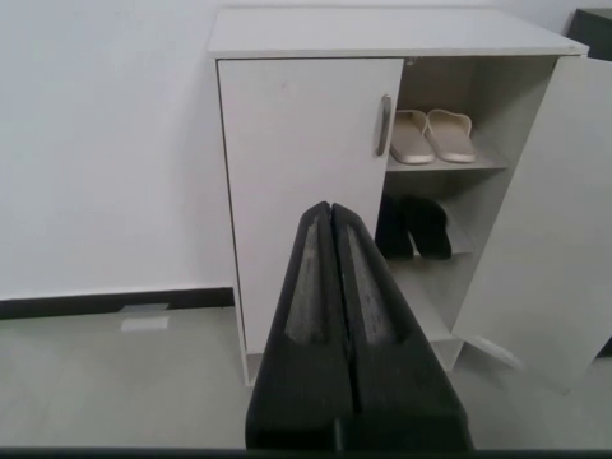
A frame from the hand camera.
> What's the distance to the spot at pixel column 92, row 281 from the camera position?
0.974 meters
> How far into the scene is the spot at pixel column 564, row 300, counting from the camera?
0.687 meters
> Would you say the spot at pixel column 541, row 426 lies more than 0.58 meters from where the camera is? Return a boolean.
true
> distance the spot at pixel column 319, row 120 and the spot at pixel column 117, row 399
0.727 meters
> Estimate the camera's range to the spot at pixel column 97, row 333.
0.987 meters
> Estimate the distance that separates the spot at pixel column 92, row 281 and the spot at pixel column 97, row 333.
0.129 meters
